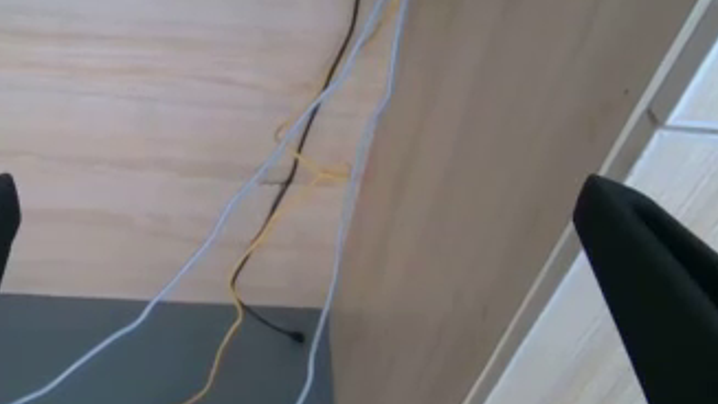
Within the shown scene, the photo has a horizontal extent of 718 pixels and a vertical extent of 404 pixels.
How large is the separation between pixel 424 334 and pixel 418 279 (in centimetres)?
6.3

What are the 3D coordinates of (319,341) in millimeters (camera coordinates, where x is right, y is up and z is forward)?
(-66, -231, 1209)

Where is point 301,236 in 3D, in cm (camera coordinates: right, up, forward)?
(-8.9, -5.5, 113.7)

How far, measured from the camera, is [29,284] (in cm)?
116.4

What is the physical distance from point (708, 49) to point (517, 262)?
220 millimetres

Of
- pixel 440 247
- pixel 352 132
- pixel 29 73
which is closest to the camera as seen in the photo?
pixel 440 247

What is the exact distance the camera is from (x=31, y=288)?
1.173 metres

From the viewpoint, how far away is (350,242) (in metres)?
1.122

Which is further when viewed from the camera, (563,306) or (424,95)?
(424,95)

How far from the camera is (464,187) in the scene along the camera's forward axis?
2.201 ft

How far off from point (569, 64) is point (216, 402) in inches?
31.53

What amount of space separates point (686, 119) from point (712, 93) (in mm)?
17

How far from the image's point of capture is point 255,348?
117.8 cm

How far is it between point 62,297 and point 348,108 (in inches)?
23.02

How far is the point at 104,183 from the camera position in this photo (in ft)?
3.378

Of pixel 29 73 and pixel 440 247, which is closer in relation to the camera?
pixel 440 247

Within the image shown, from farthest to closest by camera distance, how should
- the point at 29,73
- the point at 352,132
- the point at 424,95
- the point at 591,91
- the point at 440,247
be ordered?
the point at 352,132, the point at 29,73, the point at 424,95, the point at 440,247, the point at 591,91

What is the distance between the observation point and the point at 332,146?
1.016 meters

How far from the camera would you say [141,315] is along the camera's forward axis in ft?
3.860

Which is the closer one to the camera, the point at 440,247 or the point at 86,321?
the point at 440,247

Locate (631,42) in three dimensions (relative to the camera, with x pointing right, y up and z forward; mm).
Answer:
(145, 85, 433)

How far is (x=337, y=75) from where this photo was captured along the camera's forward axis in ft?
3.076

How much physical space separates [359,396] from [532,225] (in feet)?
1.745
